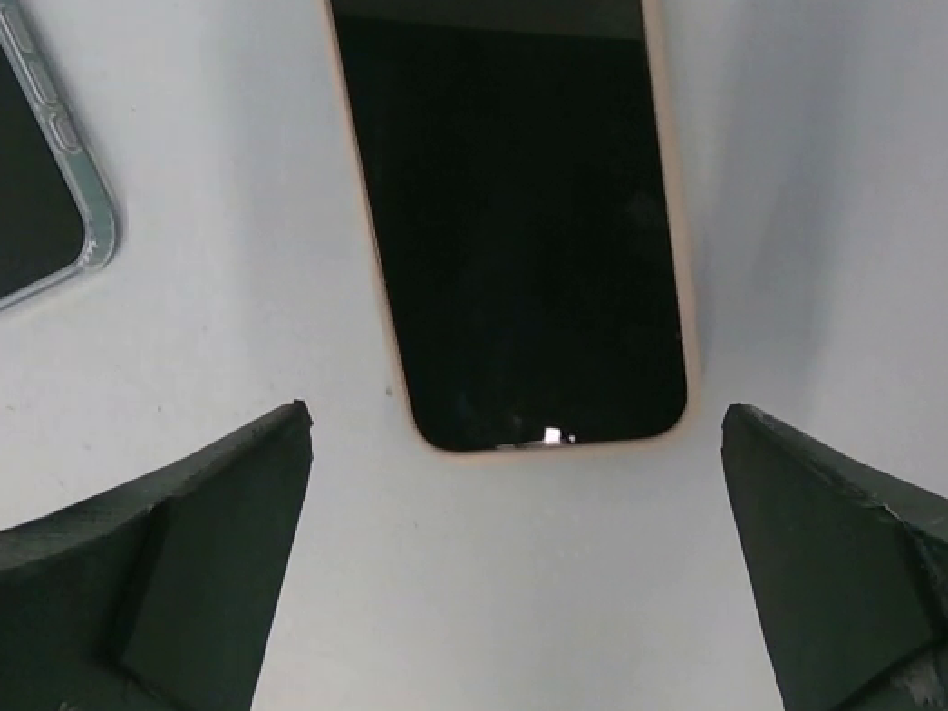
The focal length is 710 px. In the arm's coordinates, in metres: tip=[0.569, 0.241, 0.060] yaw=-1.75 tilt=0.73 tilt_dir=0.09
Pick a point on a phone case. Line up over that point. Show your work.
Phone case: at (24, 51)
Going straight down, the gripper lands at: (545, 378)
Error right in the image ≈ -0.140 m
Error up in the image ≈ 0.084 m
Image right, in the arm's axes = (cos(yaw), sin(yaw)) = (cos(-1.75), sin(-1.75)) = (-0.178, -0.984)
Image up, in the arm's axes = (-sin(yaw), cos(yaw)) = (0.984, -0.178)
Move = error right × image right + error up × image up = -0.140 × (-0.178, -0.984) + 0.084 × (0.984, -0.178) = (0.108, 0.123) m
New position = tip + move = (0.569, 0.241) + (0.108, 0.123) = (0.677, 0.364) m
Distance to move = √(0.108² + 0.123²) = 0.164 m
Lined up already (within 0.02 m)? 0.164 ≥ 0.02, so no
